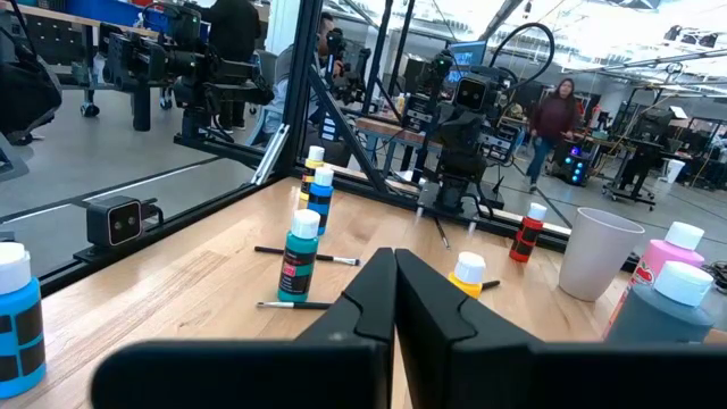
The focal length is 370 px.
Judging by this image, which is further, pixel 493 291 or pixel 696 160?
pixel 696 160

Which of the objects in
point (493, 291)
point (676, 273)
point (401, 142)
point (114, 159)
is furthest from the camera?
point (114, 159)

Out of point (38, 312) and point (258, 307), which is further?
point (258, 307)

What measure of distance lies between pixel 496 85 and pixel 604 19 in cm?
573.1

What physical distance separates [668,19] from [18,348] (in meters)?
6.614

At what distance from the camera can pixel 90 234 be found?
39.0cm

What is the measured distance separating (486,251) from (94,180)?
8.833 feet

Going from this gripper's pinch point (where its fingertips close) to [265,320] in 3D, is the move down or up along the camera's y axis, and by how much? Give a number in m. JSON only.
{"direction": "down", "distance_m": 0.097}

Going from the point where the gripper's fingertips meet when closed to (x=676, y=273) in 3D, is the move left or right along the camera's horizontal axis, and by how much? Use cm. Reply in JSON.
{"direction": "right", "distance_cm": 21.3}

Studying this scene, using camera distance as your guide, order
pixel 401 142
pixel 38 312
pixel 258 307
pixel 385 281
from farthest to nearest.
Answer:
pixel 401 142 → pixel 258 307 → pixel 38 312 → pixel 385 281

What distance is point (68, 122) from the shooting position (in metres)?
3.484

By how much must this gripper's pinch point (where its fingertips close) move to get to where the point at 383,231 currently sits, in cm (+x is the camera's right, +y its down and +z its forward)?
(2.7, 3.1, 52.7)

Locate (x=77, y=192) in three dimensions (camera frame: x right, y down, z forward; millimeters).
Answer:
(-1734, -59, 2235)

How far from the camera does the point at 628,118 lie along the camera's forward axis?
5.161 metres

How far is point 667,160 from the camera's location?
5.283 meters

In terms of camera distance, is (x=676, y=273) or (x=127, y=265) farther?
(x=127, y=265)

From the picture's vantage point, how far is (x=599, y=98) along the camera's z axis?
17.064 feet

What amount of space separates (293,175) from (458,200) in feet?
1.168

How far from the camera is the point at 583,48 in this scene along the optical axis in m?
5.038

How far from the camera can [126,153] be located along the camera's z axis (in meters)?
3.054

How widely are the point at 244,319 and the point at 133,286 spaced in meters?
0.119

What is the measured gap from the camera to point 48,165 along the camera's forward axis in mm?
2530

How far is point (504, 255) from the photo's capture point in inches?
25.46

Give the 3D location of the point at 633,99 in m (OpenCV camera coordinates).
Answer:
(3.799, -1.436, 5.108)

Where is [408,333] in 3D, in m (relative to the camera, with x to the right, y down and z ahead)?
(0.011, 0.030, 0.085)

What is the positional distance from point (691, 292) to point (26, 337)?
44.4 centimetres

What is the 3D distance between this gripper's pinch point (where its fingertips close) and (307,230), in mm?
264
